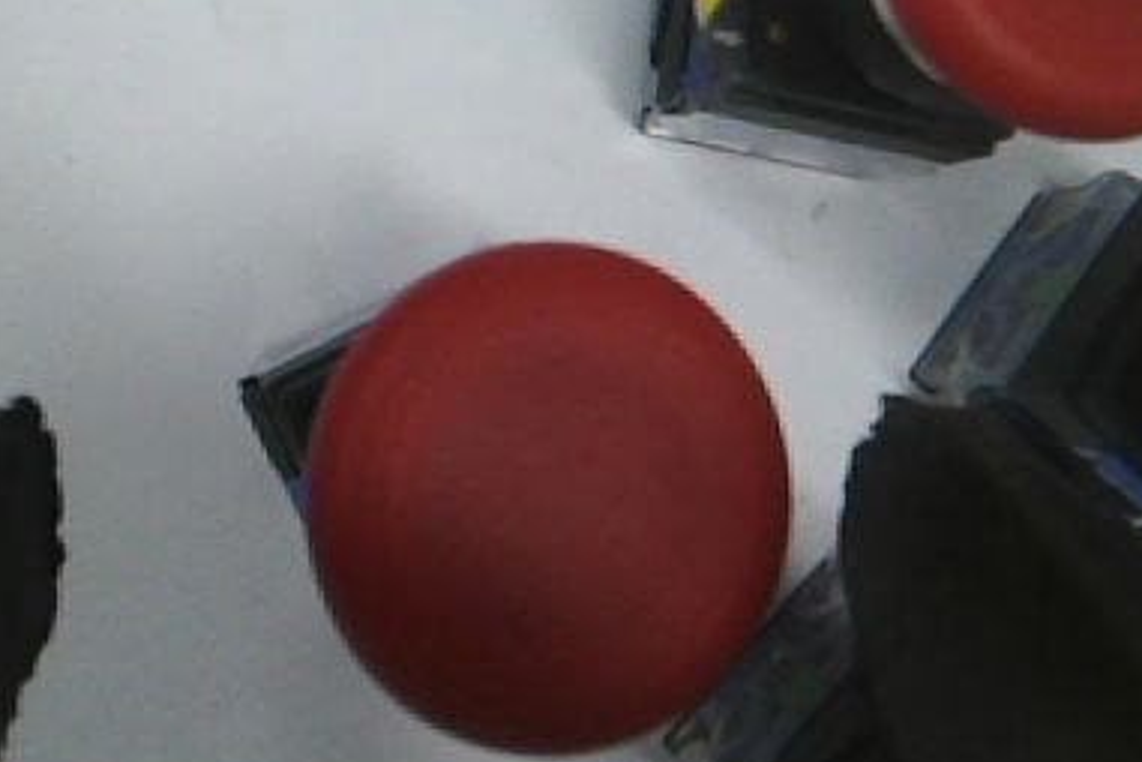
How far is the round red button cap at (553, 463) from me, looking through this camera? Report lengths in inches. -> 4.4 inches.
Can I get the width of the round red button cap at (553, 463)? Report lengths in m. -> 0.037 meters.
